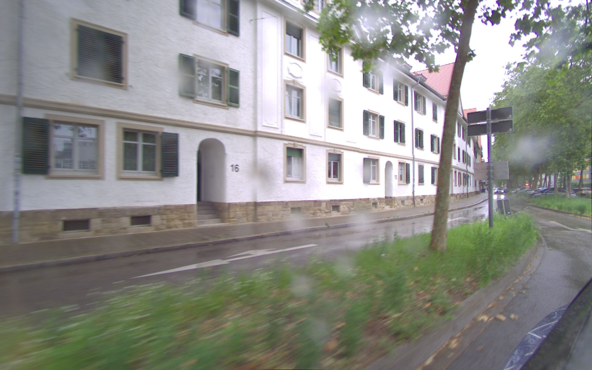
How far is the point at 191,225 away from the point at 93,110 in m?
4.86

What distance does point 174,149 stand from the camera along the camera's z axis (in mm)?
11072

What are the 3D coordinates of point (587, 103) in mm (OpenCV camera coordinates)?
(25648, -6520, 26576)

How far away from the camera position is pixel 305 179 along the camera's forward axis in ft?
50.3

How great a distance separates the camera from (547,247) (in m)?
8.21

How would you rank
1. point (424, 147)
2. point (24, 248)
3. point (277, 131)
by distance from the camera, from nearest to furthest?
point (24, 248) < point (277, 131) < point (424, 147)

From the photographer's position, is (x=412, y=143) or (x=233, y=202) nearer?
(x=233, y=202)

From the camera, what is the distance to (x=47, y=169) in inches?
345

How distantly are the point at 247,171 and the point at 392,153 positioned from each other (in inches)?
497

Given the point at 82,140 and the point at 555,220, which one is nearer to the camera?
the point at 82,140

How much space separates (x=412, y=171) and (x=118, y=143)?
21346 mm

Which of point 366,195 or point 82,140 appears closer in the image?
point 82,140

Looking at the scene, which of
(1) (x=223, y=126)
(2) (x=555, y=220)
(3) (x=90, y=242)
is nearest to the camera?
(3) (x=90, y=242)

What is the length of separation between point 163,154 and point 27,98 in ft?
12.7

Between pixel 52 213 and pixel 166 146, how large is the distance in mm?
3791

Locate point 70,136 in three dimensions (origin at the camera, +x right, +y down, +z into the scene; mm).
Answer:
(-6765, -1320, 9331)

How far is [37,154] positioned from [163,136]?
3518 millimetres

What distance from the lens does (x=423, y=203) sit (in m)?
25.9

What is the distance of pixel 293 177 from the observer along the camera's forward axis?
1508 cm

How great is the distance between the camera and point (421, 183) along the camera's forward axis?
1012 inches

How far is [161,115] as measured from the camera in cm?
1093

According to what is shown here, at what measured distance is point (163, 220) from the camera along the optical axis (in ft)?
35.5

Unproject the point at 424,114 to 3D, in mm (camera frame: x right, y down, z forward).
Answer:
(11475, -5612, 26624)
